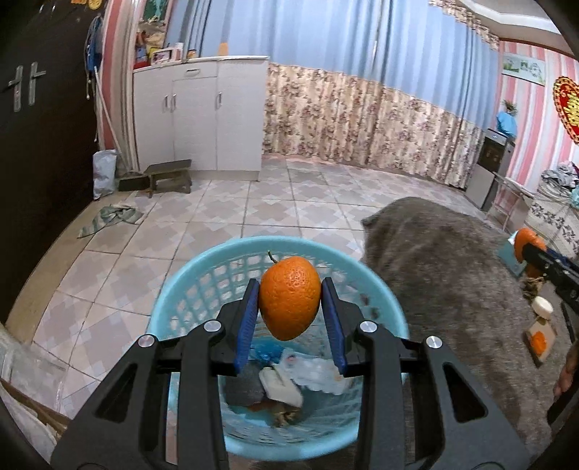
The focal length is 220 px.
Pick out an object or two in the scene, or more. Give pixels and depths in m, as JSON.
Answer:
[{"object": "smooth orange", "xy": [290, 297], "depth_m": 0.106}, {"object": "light blue basket", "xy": [188, 289], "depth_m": 0.228}]

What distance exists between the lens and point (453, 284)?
243mm

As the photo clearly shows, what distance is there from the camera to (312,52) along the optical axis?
1.543m

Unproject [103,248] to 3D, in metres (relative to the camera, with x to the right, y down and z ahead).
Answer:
(-0.970, 0.092, 0.870)

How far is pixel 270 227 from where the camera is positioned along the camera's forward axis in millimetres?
1189

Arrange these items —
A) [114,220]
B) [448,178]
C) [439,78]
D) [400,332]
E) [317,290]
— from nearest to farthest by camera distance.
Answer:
[317,290]
[400,332]
[114,220]
[439,78]
[448,178]

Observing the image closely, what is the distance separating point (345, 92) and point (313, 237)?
5.100 ft

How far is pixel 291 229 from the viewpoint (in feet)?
3.951

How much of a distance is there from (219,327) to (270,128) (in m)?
2.170

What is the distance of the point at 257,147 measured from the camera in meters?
1.512

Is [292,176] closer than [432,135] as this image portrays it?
Yes

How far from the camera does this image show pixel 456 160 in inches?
85.33

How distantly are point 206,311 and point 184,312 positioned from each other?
0.162ft

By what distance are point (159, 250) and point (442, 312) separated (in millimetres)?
1084

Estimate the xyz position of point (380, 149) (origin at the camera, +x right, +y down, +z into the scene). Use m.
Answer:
(0.989, -0.885, 2.171)

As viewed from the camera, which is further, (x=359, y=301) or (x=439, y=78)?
(x=439, y=78)

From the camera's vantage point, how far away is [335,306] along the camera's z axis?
9.2cm

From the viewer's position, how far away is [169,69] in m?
1.049
